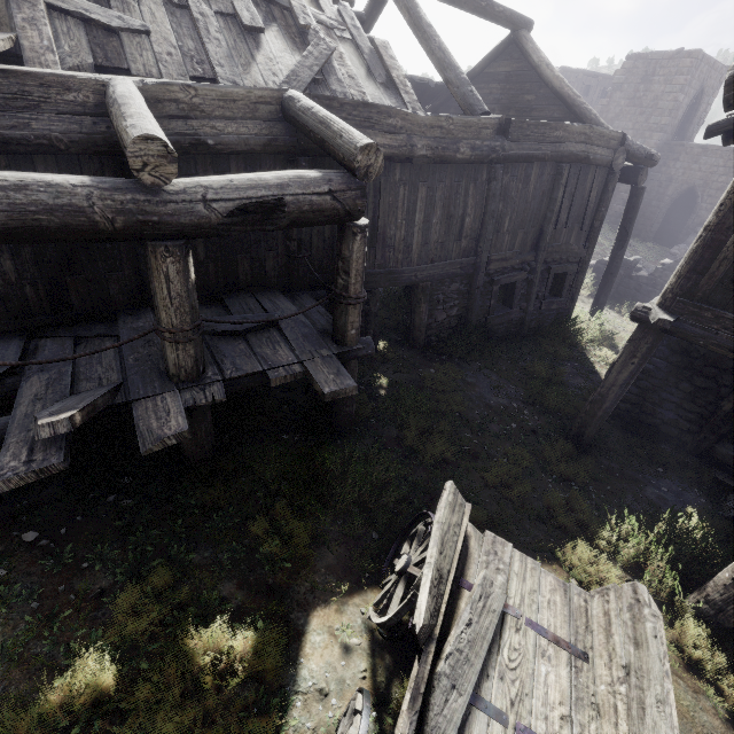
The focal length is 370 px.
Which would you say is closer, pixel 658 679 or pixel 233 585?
pixel 658 679

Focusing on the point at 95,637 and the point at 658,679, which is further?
the point at 95,637

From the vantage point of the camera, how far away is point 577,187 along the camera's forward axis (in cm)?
995

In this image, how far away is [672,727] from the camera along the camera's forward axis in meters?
2.51

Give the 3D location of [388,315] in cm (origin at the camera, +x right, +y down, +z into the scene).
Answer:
(64, -154, 1109)

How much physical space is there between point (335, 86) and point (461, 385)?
6.56m

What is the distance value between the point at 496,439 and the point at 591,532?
220 centimetres

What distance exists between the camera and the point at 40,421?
10.8 ft

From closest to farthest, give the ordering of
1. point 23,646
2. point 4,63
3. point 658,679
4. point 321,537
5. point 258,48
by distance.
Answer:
point 658,679
point 23,646
point 321,537
point 4,63
point 258,48

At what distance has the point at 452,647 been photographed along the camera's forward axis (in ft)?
9.67

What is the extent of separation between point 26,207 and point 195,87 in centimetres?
318

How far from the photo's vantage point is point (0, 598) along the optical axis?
10.7 feet

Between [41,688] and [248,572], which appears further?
[248,572]

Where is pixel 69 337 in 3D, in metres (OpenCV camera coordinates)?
(-4.21, -0.41, 5.19)

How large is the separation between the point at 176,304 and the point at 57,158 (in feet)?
8.95

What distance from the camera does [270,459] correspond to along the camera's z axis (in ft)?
18.2

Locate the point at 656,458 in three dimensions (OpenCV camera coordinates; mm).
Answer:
(6100, 1921, 7730)

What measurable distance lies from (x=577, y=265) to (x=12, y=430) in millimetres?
13500

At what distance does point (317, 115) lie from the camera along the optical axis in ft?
15.8

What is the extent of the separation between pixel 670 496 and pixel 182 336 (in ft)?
28.7

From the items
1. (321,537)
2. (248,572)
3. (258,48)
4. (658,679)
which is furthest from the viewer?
(258,48)

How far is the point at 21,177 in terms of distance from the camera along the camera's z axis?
3115mm

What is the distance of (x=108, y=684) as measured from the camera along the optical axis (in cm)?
283
